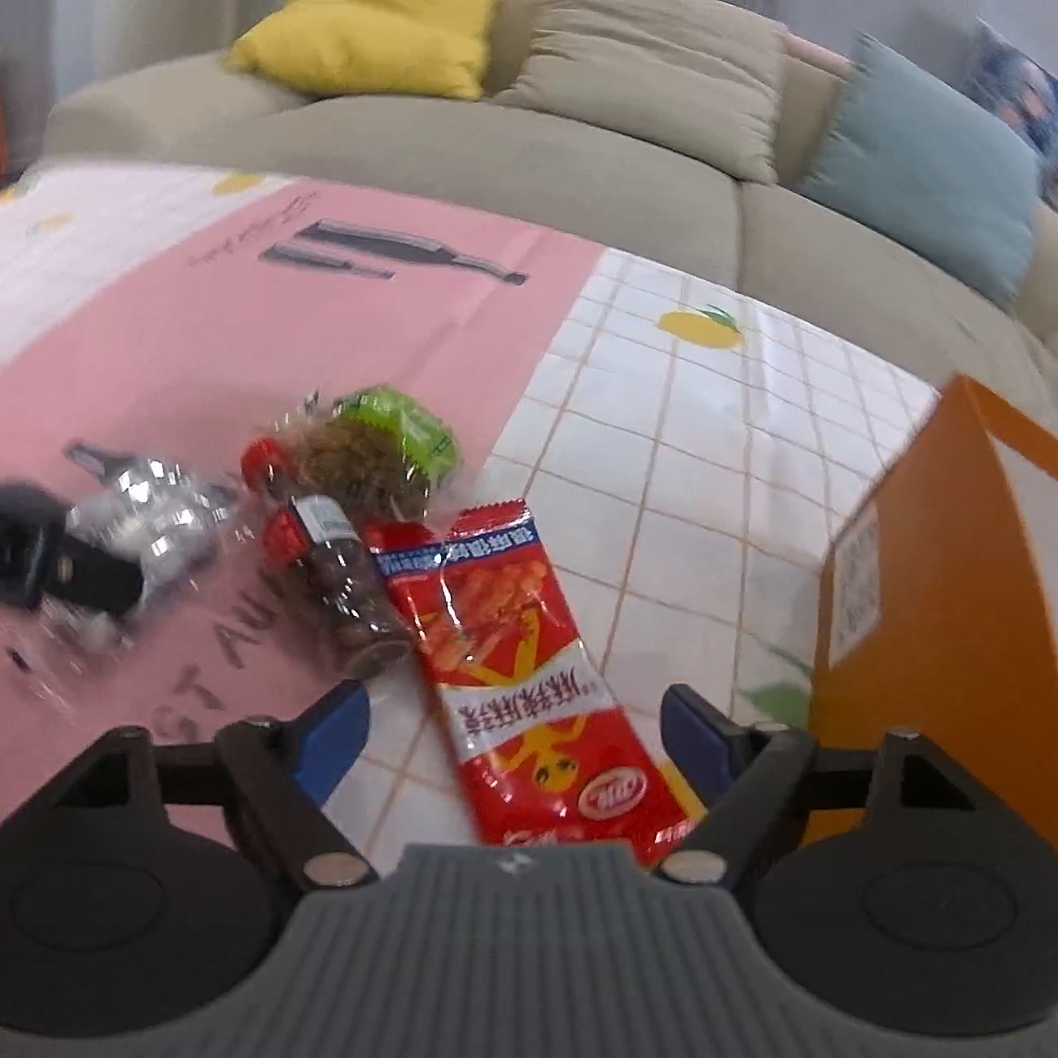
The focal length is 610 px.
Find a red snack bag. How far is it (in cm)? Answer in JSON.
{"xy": [551, 758], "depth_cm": 17.2}
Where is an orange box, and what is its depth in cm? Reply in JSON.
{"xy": [998, 601], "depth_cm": 11.7}
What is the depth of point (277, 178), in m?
0.47
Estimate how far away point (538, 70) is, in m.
0.74
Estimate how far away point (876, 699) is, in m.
0.16
